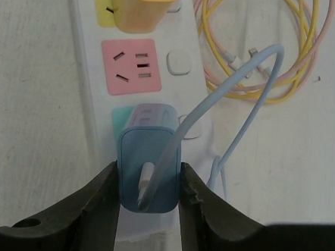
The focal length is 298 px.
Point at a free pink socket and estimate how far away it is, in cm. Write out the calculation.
Position in the image: (133, 65)
Endpoints: (127, 40), (134, 92)
Size in pixels = √((134 − 127)² + (92 − 40)²) = 52 px
Physical size ≈ 3.1 cm
Depth = focal length × physical size ÷ size in pixels = 298 × 3.1 ÷ 52 = 17.8 cm
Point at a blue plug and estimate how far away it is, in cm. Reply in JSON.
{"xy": [148, 159], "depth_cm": 13.4}
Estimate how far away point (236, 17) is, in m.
0.242
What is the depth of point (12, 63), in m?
0.188
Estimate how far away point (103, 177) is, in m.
0.118
